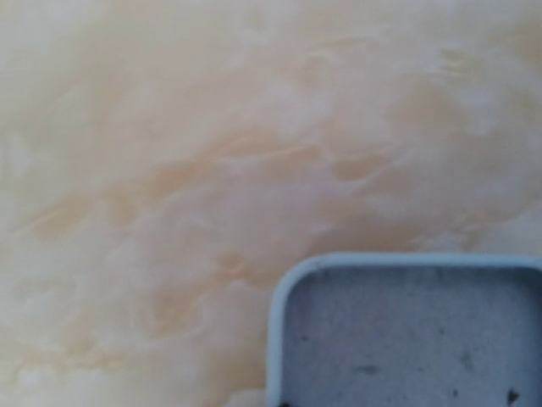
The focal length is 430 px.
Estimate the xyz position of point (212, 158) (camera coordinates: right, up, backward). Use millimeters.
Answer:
(-15, 12, -116)

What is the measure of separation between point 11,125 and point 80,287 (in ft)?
0.182

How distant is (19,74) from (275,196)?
3.60 inches

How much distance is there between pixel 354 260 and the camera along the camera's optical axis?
10.8 centimetres

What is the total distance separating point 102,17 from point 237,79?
0.051 metres

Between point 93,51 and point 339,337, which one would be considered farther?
point 93,51

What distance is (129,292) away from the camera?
0.109 meters

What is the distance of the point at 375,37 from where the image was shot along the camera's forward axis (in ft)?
0.397

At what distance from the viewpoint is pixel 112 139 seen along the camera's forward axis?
0.118m

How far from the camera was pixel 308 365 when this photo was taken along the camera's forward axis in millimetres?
101

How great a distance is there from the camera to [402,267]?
105 millimetres

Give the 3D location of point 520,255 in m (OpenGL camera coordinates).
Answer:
(0.069, -0.014, -0.107)

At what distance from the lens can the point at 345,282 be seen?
0.346ft

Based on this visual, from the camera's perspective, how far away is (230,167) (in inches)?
4.52

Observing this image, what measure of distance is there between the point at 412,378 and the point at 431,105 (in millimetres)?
74

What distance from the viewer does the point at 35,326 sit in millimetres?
108

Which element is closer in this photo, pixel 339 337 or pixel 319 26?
pixel 339 337

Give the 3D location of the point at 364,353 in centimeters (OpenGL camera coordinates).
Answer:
(2.4, -3.6, -10.1)

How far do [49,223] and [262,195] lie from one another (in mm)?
61

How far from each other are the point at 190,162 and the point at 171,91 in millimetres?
22
